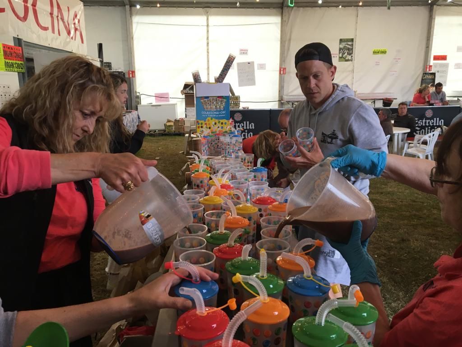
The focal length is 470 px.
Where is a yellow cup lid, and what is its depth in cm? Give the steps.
Position in the image: (268, 311)
Endpoints: (241, 309), (289, 312)
Size in pixels = sqrt((289 - 241)^2 + (312 - 309)^2) = 48 px
True size ≈ 8.9 cm
Depth = focal length * true size / size in pixels = 470 * 8.9 / 48 = 87.1 cm
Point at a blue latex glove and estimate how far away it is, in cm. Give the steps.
Position in the image: (358, 256)
Endpoints: (353, 223), (367, 281)
Size in pixels = sqrt((367 - 353)^2 + (281 - 223)^2) = 60 px
True size ≈ 13.4 cm
Depth = focal length * true size / size in pixels = 470 * 13.4 / 60 = 105.0 cm
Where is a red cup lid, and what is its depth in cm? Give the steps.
Position in the image: (202, 325)
Endpoints: (176, 328), (229, 321)
Size in pixels = sqrt((229 - 176)^2 + (328 - 321)^2) = 53 px
True size ≈ 9.4 cm
Depth = focal length * true size / size in pixels = 470 * 9.4 / 53 = 83.4 cm
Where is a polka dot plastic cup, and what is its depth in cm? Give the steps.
Position in the image: (306, 295)
Endpoints: (288, 321), (321, 277)
Size in pixels = sqrt((321 - 288)^2 + (321 - 277)^2) = 55 px
True size ≈ 10.9 cm
Depth = focal length * true size / size in pixels = 470 * 10.9 / 55 = 93.1 cm
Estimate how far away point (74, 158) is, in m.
1.07
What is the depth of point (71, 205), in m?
1.32
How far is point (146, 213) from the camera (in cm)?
112.5
